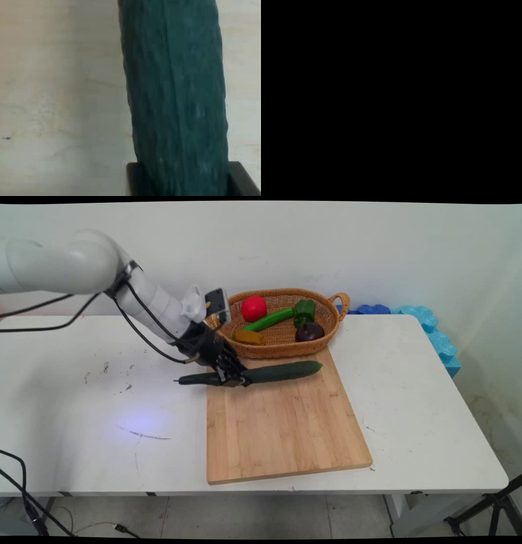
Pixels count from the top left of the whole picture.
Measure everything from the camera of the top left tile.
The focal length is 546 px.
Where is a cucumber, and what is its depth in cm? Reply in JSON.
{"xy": [175, 86], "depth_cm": 17.5}
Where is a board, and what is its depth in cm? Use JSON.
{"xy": [33, 95], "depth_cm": 27.6}
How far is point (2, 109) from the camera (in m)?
0.27
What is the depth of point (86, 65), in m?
0.28
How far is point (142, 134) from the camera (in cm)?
18.1
